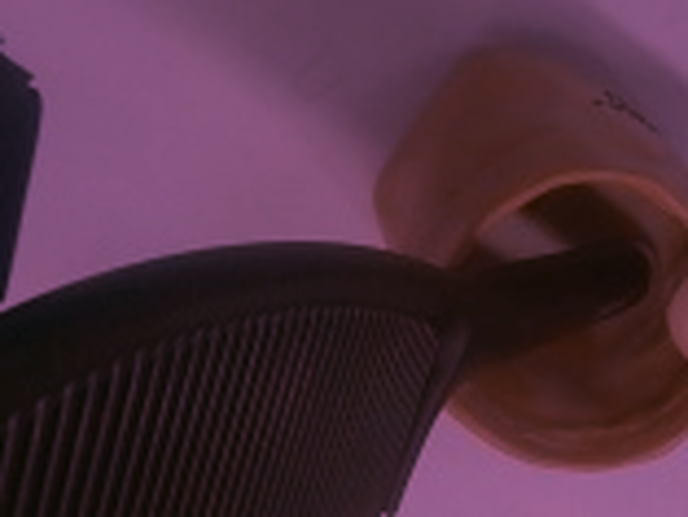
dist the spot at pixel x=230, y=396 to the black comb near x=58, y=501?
Approximately 23 mm
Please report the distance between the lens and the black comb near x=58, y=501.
Approximately 96 mm
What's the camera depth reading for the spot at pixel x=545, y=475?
Approximately 310 mm
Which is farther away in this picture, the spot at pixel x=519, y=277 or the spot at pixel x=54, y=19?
The spot at pixel x=54, y=19
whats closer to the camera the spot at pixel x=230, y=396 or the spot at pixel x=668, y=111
The spot at pixel x=230, y=396
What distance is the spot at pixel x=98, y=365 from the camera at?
Approximately 93 mm
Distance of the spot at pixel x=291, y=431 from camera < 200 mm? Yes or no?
Yes
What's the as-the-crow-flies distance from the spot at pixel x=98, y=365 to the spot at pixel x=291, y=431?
Approximately 39 mm
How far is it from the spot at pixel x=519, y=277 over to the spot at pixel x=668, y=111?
Approximately 98 mm
